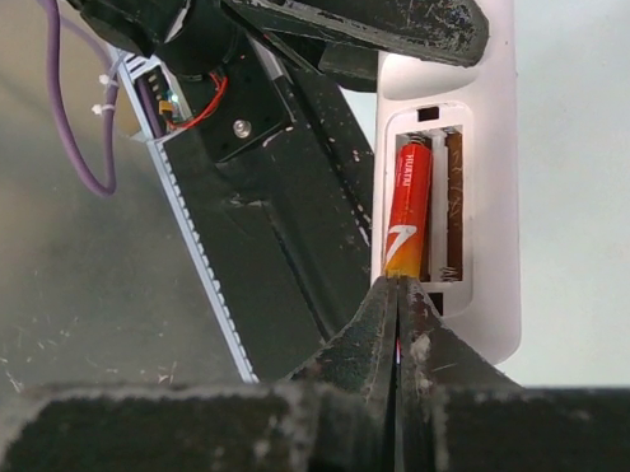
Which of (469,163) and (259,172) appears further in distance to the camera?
(259,172)

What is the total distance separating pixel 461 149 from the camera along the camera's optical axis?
0.153 metres

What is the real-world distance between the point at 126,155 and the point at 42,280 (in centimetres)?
12.5

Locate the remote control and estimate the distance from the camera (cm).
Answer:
[493,159], 14.8 cm

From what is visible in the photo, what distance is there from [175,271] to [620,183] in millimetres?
332

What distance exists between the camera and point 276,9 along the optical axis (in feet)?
0.545

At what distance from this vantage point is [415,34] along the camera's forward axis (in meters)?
0.153

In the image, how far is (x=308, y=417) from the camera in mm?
34

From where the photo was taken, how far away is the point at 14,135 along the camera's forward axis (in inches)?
21.23

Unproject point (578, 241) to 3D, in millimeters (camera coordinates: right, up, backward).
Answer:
(172, -4, -337)

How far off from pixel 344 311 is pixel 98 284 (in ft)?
0.690

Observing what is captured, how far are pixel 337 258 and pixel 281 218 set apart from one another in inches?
2.18

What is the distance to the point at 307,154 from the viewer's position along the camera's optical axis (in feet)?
1.384

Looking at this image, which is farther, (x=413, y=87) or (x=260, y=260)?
(x=260, y=260)

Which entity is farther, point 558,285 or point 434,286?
point 558,285

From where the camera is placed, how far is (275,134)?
1.423 ft

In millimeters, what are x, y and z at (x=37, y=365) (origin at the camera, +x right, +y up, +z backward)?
(-220, -104, -479)

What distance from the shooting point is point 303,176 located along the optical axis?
41.9 centimetres

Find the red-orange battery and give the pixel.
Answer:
(407, 208)
